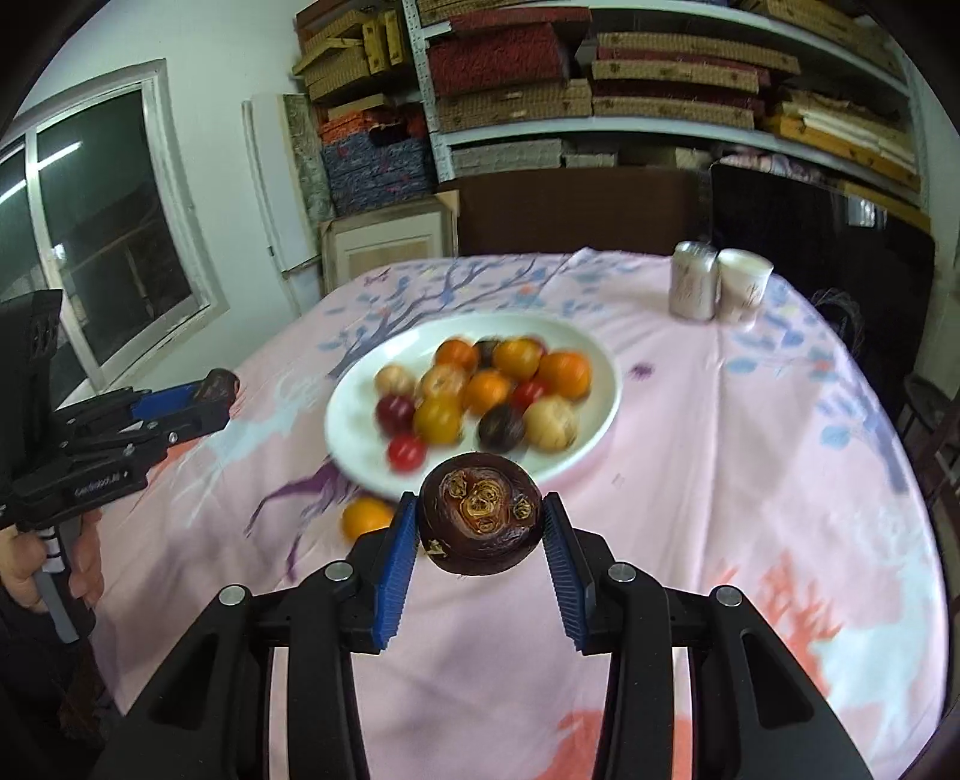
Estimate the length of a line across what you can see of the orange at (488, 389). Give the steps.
True size ≈ 4.0 cm
Edge pixels: (468, 410), (503, 375)
Apparent size = √((503 - 468)² + (410 - 375)²) = 49 px
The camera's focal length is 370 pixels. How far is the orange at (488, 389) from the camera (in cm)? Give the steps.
Depth = focal length · true size / apparent size = 370 · 4.0 / 49 = 30.2 cm
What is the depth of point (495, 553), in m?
0.10
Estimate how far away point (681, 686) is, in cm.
12.9
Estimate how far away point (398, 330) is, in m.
0.49
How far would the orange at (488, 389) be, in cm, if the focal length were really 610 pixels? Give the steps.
Depth = focal length · true size / apparent size = 610 · 4.0 / 49 = 49.8 cm
